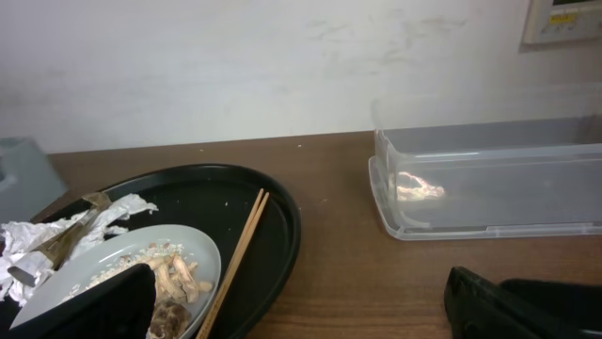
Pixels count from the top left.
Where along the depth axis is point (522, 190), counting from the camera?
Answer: about 0.307 m
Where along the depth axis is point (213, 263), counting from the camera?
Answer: about 0.317 m
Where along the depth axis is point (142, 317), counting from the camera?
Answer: about 0.088 m
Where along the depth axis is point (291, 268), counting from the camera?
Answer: about 0.293 m
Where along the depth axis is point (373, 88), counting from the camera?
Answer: about 0.570 m
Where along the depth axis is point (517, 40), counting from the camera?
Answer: about 0.508 m
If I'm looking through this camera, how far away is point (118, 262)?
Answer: about 0.347 m
